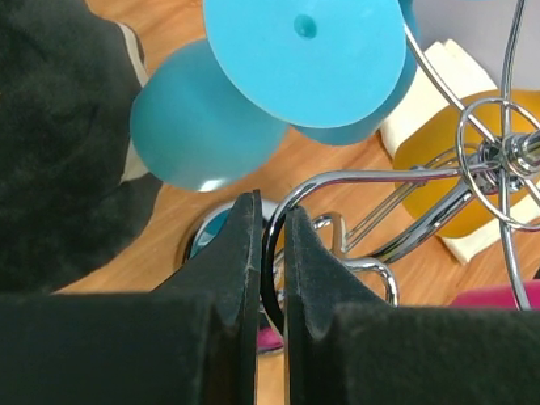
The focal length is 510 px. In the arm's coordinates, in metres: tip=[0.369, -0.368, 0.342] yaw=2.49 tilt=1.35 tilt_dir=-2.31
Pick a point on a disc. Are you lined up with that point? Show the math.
Disc: pixel (302, 11)
Where the gripper would land if it went straight down: (128, 330)
Error right in the picture ≈ 0.004 m
Error up in the picture ≈ 0.069 m
Picture right, in the arm's axes = (cos(yaw), sin(yaw)) = (cos(2.49), sin(2.49)) = (-0.795, 0.606)
Picture up, in the arm's axes = (-sin(yaw), cos(yaw)) = (-0.606, -0.795)
Move = error right * picture right + error up * picture up = 0.004 * (-0.795, 0.606) + 0.069 * (-0.606, -0.795) = (-0.045, -0.052) m
Goal = tip + move = (0.369, -0.368) + (-0.045, -0.052) = (0.324, -0.420) m
Distance to move = sqrt((-0.045)^2 + (-0.052)^2) = 0.069 m
Lined up (within 0.02 m)? 0.069 >= 0.02, so no
